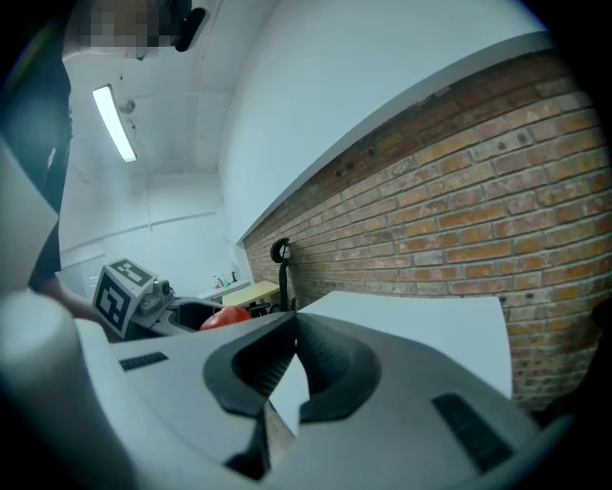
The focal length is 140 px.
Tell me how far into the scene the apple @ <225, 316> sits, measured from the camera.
163 mm.
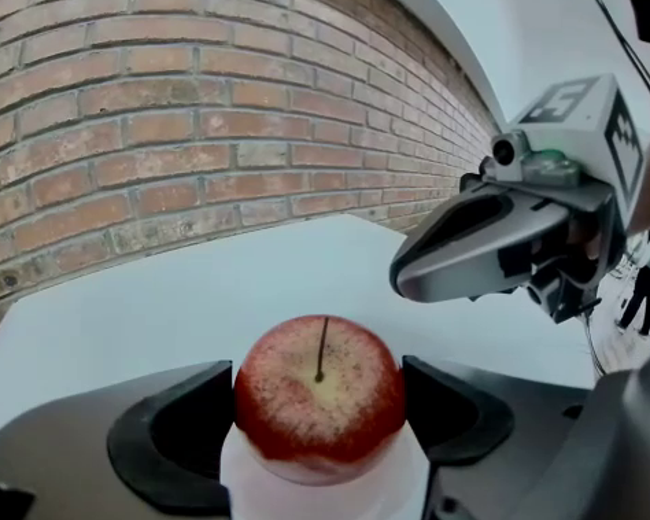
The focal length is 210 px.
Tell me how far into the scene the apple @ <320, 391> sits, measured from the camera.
73 mm.
